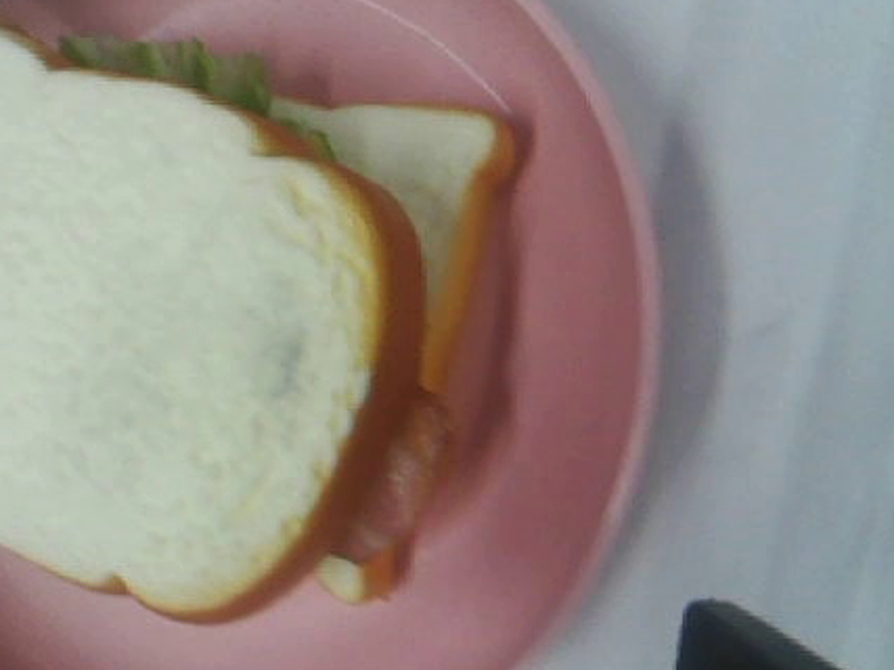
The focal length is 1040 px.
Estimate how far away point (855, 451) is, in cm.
21.6
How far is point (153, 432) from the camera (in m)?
0.211
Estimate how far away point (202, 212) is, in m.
0.207
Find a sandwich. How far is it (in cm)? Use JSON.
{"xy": [153, 302], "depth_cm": 21.1}
